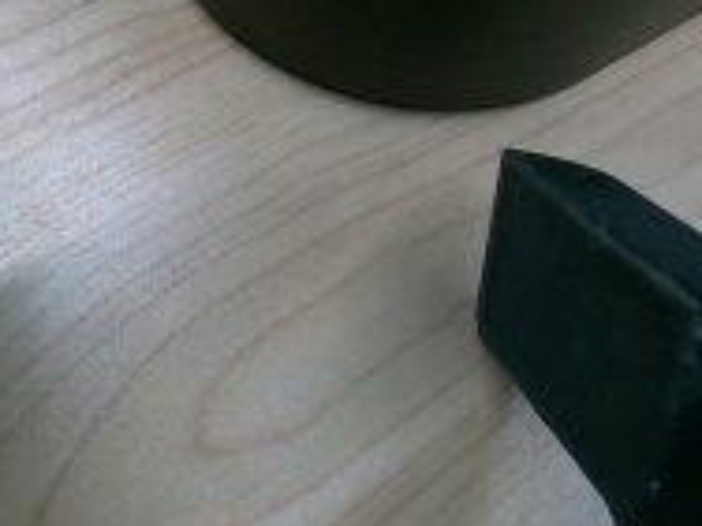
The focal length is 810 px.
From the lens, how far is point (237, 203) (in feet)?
0.36

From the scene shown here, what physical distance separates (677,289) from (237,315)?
52 millimetres

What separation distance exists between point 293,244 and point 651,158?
54 millimetres

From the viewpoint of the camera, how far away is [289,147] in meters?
0.12

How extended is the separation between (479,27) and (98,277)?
0.189 feet

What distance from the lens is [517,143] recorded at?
0.405 ft

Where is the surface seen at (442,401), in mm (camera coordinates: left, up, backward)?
(-11, -17, -105)

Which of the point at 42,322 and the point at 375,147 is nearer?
the point at 42,322

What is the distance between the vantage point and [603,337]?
8.0 cm

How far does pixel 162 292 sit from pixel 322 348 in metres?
0.02

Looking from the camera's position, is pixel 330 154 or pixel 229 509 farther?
pixel 330 154

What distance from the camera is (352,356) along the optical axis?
105 millimetres

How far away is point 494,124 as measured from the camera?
124 millimetres

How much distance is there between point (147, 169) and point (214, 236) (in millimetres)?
14

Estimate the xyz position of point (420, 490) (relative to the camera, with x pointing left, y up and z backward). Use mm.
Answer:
(-8, -27, -100)

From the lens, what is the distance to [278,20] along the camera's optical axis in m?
0.11

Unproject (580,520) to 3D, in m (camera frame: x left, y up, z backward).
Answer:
(-0.026, -0.030, -0.103)

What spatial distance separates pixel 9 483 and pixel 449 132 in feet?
0.25

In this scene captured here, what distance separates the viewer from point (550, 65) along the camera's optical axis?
0.386 feet

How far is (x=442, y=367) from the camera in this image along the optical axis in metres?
0.11
